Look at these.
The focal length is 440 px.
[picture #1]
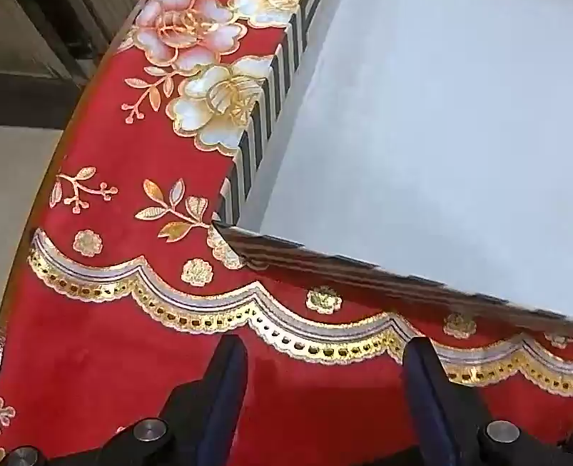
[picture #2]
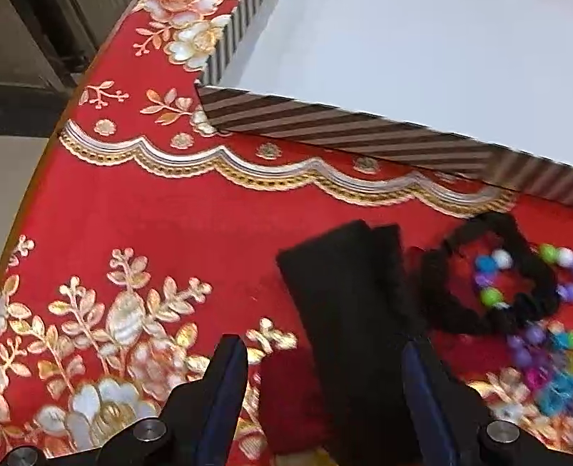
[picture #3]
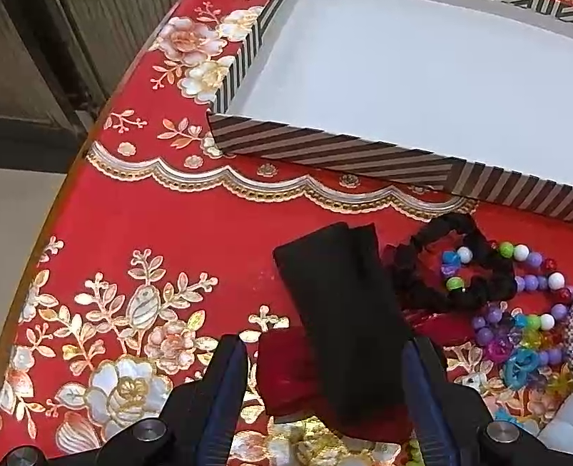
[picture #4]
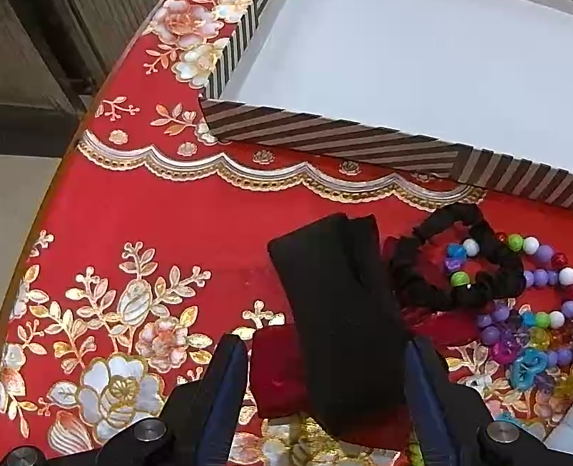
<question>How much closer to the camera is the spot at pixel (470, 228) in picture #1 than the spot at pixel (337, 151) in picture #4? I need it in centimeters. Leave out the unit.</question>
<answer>9</answer>
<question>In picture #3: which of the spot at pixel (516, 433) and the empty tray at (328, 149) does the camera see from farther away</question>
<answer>empty tray at (328, 149)</answer>
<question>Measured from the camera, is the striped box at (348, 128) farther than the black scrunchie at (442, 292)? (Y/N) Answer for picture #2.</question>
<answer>Y</answer>
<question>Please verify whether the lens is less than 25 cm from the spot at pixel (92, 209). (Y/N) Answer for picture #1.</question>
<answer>Y</answer>
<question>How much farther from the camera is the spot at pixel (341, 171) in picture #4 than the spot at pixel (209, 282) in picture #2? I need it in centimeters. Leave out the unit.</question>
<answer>5</answer>
